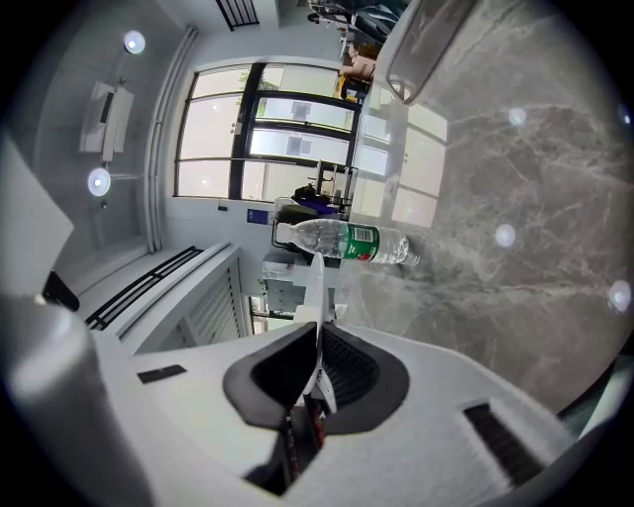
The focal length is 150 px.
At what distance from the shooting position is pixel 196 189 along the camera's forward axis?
300.0 cm

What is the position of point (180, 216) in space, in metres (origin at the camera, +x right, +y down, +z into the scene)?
(-3.432, -0.815, 2.905)

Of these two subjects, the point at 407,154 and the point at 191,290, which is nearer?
the point at 407,154

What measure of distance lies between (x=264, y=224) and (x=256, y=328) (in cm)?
355.9

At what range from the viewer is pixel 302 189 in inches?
108.09

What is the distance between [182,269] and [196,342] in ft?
3.89

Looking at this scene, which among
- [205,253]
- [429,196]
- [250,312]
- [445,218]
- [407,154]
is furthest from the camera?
[250,312]

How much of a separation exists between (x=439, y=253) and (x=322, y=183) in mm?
3212

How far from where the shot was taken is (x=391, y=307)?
27.3 cm

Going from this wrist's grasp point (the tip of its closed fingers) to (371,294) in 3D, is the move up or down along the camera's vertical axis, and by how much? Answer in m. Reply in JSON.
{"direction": "down", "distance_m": 0.064}

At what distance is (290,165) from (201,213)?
2.37 metres

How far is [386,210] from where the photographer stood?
1.088 ft

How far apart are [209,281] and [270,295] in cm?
149.7

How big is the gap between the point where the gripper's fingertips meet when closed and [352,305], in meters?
0.42

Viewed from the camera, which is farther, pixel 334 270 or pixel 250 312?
pixel 250 312

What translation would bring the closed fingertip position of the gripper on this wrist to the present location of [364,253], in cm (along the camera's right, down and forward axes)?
(8.0, -4.7, 12.7)

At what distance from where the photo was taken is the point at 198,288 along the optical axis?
1.84 m

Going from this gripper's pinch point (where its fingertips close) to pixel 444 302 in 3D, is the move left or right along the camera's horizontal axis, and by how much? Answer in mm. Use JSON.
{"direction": "right", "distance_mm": 174}

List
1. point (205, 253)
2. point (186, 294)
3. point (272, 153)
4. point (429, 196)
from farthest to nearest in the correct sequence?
point (272, 153) > point (205, 253) > point (186, 294) > point (429, 196)

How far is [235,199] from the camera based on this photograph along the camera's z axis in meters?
3.17

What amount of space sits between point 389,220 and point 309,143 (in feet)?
11.31

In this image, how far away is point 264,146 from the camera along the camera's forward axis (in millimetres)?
2847

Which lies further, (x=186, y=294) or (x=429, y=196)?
(x=186, y=294)

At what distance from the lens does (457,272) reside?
0.14 meters

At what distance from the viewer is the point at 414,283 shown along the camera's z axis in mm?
221

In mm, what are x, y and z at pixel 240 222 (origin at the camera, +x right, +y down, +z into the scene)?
(-1750, -599, 3099)

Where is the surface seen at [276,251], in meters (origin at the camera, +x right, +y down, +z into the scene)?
(-0.954, 0.047, 3.363)
